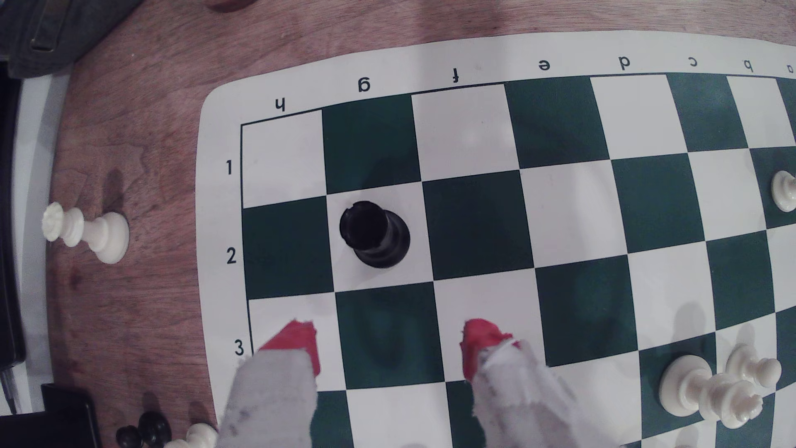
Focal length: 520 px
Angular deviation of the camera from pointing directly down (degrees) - 13 deg
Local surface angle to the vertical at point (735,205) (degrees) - 90 deg
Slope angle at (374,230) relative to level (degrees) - 3 deg
